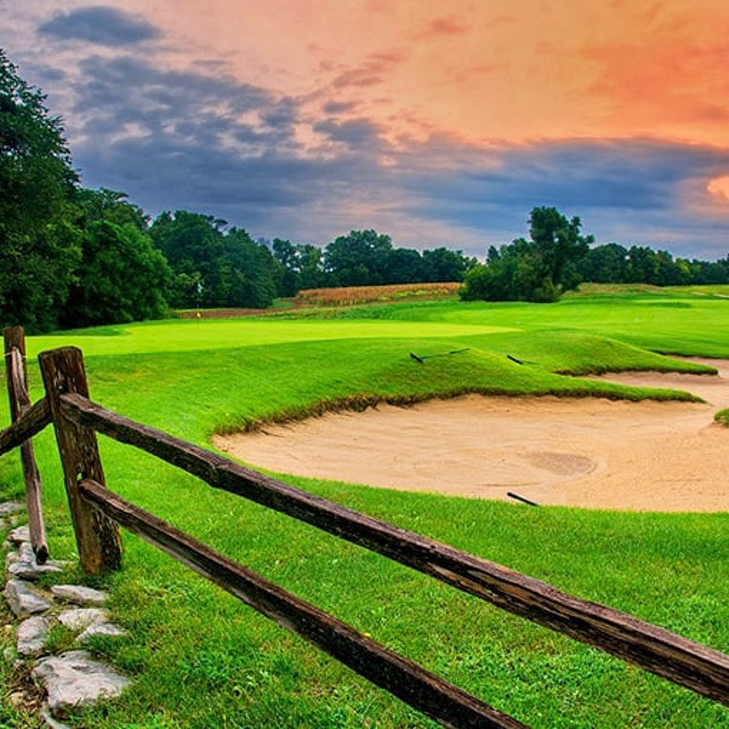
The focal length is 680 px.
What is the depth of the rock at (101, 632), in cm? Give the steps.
Edges: (75, 639), (125, 630)
Real size ~ 32.2 cm
Size in pixels = sqrt((125 - 75)**2 + (639 - 630)**2) = 51 px
Depth = focal length * real size / size in pixels = 680 * 32.2 / 51 = 429.3 cm
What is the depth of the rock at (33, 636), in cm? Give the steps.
Edges: (33, 616), (33, 656)
Real size ~ 26.2 cm
Size in pixels = 656 - 616 = 40 px
Depth = focal length * real size / size in pixels = 680 * 26.2 / 40 = 445.4 cm
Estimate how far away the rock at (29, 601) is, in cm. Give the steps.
Edges: (5, 599), (49, 600)
Real size ~ 31.3 cm
Size in pixels = sqrt((49 - 5)**2 + (600 - 599)**2) = 44 px
Depth = focal length * real size / size in pixels = 680 * 31.3 / 44 = 483.7 cm
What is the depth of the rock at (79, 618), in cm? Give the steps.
Edges: (57, 618), (107, 618)
Real size ~ 33.5 cm
Size in pixels = 107 - 57 = 50 px
Depth = focal length * real size / size in pixels = 680 * 33.5 / 50 = 455.6 cm
